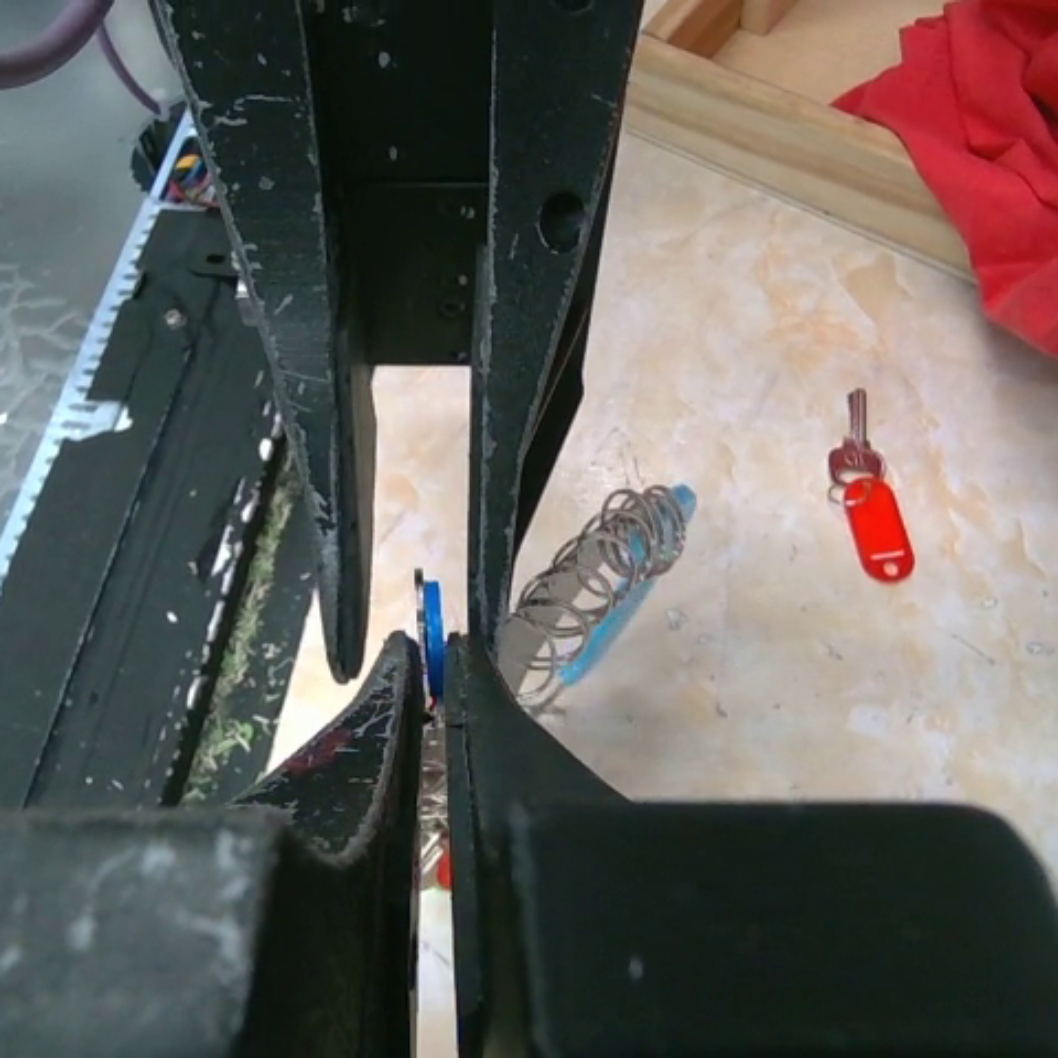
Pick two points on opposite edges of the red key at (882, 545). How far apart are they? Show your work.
True size ≈ 4.7 cm
Edge pixels: (862, 480), (894, 581)
Size in the image = √((894 − 862)² + (581 − 480)²) = 106 px
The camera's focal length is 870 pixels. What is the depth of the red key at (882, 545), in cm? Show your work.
Distance from the camera = focal length × true size ÷ size in the image = 870 × 4.7 ÷ 106 = 38.6 cm
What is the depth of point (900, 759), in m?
0.34
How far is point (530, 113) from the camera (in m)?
0.13
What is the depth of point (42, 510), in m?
0.43
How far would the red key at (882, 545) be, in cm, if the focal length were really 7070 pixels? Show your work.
Distance from the camera = focal length × true size ÷ size in the image = 7070 × 4.7 ÷ 106 = 313.5 cm
